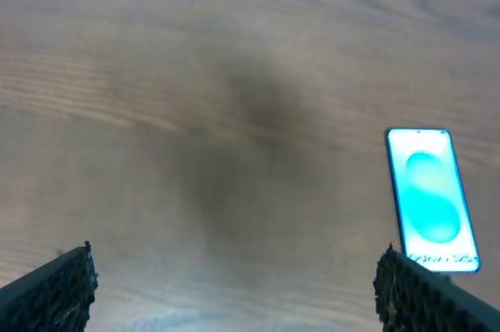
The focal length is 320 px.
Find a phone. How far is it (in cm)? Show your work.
Location: (439, 245)
Endpoints: (416, 128), (444, 271)
Apparent span = √((444 - 416)² + (271 - 128)²) = 146 px
Actual span ≈ 15.7 cm
Distance from the camera = focal length × actual span / apparent span = 320 × 15.7 / 146 = 34.4 cm
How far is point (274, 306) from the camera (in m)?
0.301
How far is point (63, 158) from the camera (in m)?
0.343
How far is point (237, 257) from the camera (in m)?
0.315
